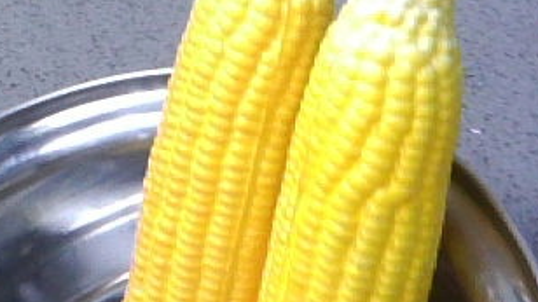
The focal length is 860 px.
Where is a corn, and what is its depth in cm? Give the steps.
Pixel: (264, 7)
Opposite edges: (165, 113), (287, 143)
Size in the image = √((287 − 165)² + (143 − 113)²) = 126 px
Physical size ≈ 3.7 cm
Distance = focal length × physical size ÷ size in the image = 860 × 3.7 ÷ 126 = 25.3 cm
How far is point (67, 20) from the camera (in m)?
0.539
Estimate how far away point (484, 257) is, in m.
0.252
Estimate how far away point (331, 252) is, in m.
0.229
